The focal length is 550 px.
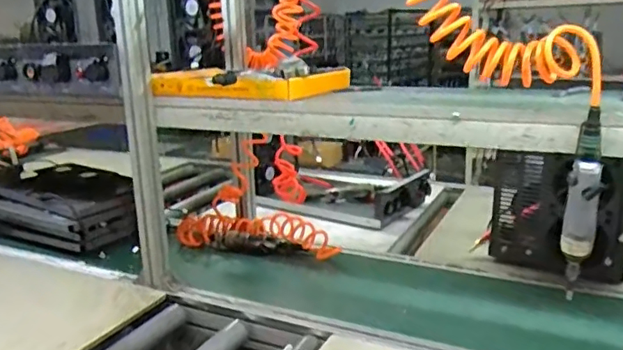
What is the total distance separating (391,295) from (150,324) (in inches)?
19.07

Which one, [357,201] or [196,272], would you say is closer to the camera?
[196,272]

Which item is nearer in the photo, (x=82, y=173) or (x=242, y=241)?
(x=242, y=241)

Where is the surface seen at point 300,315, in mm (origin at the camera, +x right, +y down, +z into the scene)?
(-21, 274, 1075)

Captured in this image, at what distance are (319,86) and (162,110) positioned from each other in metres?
0.32

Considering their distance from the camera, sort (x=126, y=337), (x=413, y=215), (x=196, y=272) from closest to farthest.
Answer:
(x=126, y=337)
(x=196, y=272)
(x=413, y=215)

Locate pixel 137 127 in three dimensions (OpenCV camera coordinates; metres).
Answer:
(-0.344, -0.094, 1.088)

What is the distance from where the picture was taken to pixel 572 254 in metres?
0.79

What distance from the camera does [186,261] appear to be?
1.39 metres

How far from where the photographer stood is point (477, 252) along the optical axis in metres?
1.28

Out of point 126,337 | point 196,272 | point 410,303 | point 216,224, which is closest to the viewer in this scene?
point 126,337

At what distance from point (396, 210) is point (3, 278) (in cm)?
94.4

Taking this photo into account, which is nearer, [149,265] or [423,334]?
[423,334]

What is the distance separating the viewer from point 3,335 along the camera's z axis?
3.190 ft

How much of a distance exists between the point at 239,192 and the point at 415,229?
500 millimetres

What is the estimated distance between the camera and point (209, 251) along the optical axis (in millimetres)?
1339

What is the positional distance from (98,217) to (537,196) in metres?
1.04

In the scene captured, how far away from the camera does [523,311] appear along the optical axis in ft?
3.52

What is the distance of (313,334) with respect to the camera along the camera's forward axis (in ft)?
3.34

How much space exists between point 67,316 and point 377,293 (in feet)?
2.00

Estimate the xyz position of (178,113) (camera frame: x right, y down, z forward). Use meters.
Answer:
(-0.264, -0.121, 1.090)

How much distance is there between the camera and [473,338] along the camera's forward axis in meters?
1.01

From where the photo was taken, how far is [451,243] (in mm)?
1362
